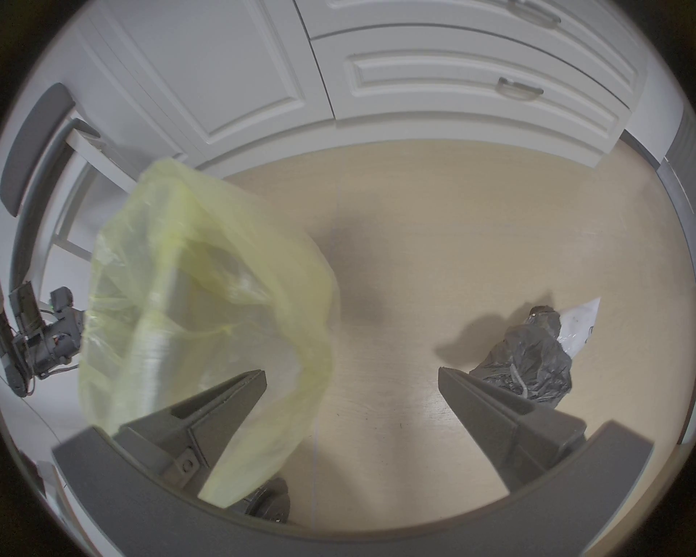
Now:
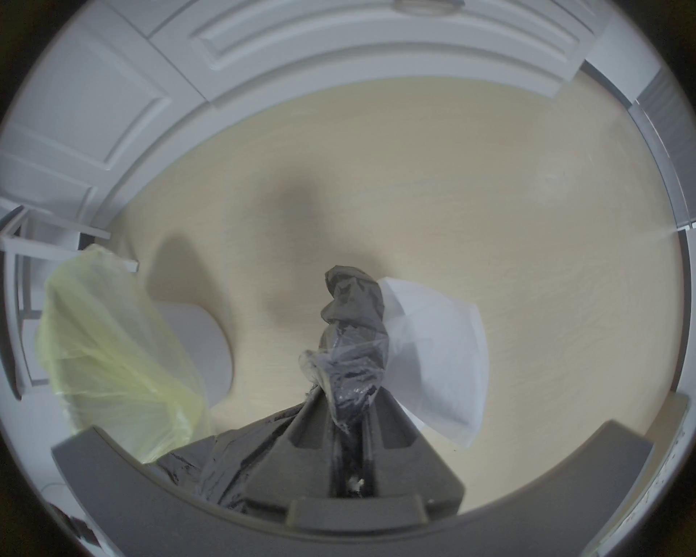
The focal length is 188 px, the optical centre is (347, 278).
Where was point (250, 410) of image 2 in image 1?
[318, 408]
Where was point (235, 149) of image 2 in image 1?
[348, 165]
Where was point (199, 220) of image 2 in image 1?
[305, 215]
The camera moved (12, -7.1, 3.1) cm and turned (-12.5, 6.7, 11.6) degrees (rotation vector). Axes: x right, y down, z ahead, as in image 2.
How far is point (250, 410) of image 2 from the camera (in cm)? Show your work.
In image 1: (318, 408)
Lens distortion: too large to triangulate
Depth ≈ 24.8 cm
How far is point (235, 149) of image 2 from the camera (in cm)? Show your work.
In image 1: (348, 165)
Lens distortion: too large to triangulate
Depth ≈ 28.9 cm
